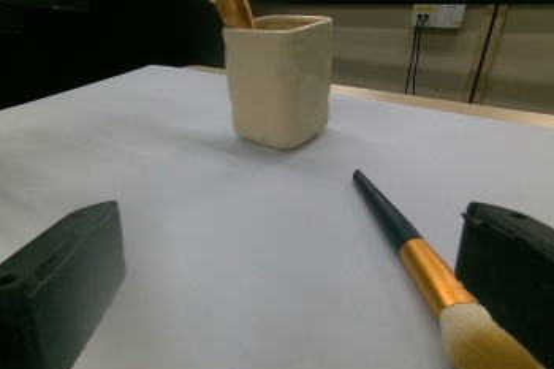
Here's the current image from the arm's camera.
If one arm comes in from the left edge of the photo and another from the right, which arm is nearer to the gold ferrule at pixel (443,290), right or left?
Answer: Right.
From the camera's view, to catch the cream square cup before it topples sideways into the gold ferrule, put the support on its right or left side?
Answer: Right.
